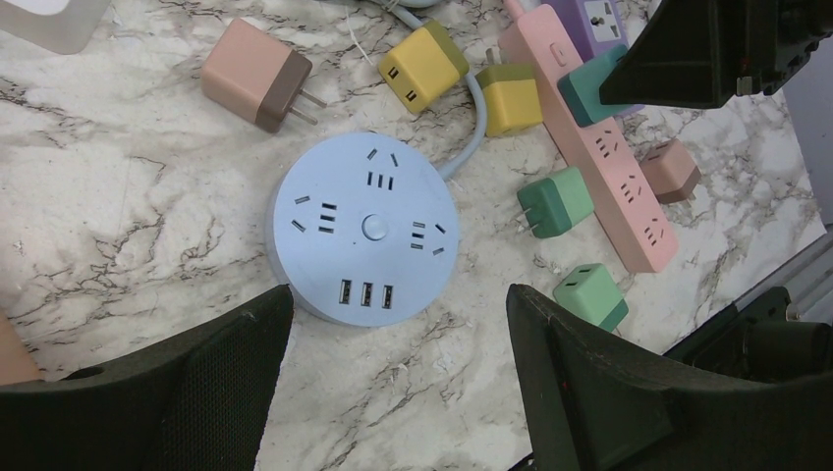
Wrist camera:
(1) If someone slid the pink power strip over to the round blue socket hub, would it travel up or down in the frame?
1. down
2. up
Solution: 1
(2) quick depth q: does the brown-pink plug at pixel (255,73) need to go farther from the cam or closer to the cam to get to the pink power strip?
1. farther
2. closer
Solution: 1
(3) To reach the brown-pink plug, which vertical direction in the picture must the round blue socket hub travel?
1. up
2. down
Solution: 1
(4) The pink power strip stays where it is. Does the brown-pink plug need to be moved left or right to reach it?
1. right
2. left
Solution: 1
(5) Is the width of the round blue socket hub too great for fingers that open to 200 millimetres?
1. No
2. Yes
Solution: 1
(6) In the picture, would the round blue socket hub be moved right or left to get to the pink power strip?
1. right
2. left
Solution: 1
